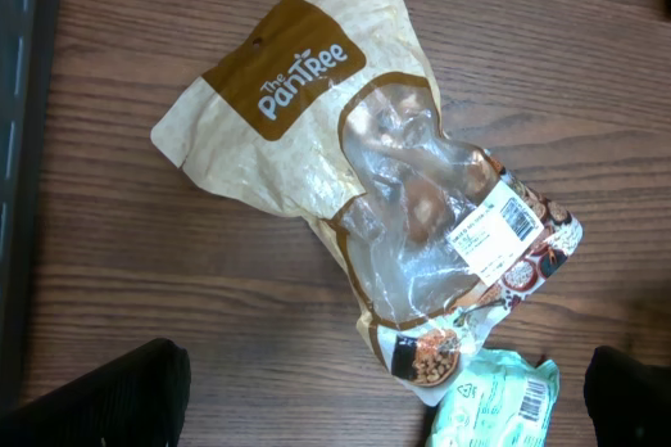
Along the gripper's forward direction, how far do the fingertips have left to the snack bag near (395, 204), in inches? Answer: Roughly 5.5 in ahead of the tips.
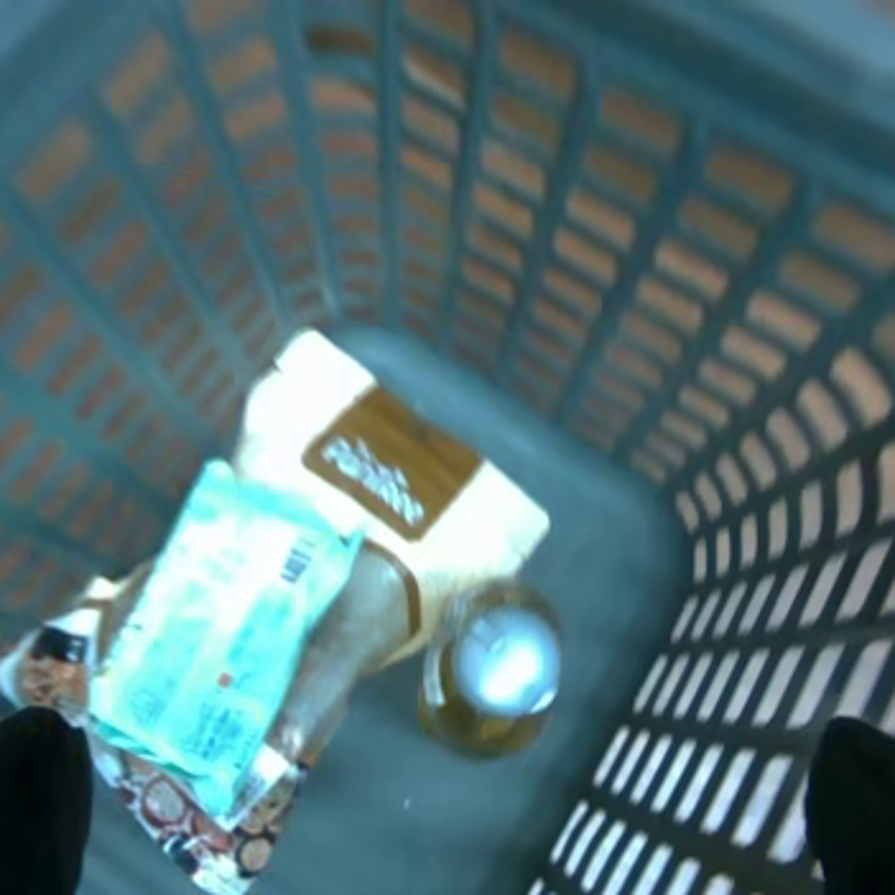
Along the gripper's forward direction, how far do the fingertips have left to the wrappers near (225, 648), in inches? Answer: Roughly 7.9 in ahead of the tips.
